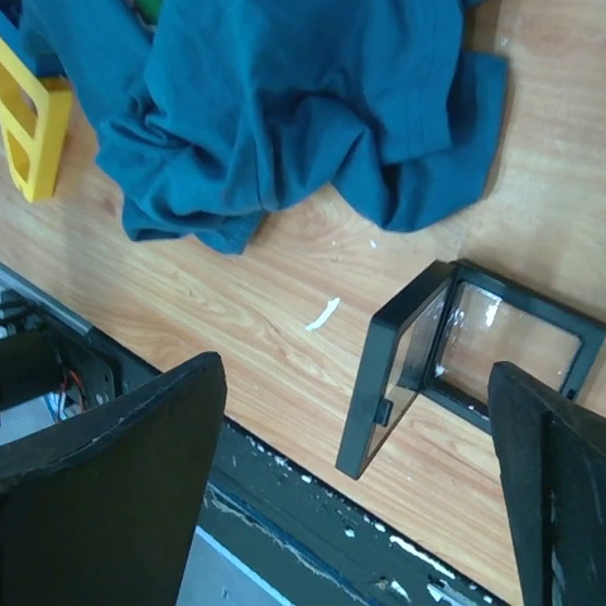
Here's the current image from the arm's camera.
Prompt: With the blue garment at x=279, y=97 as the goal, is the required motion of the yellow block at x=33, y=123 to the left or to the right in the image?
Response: right

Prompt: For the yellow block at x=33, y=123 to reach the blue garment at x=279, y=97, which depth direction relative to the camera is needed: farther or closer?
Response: closer

